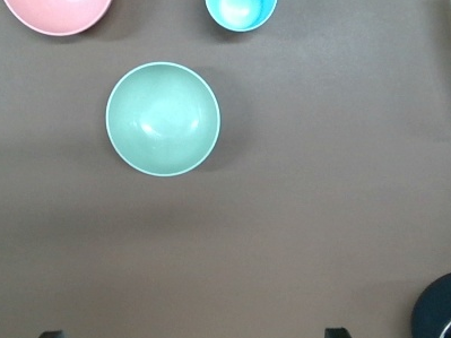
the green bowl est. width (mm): 137
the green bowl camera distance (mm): 555
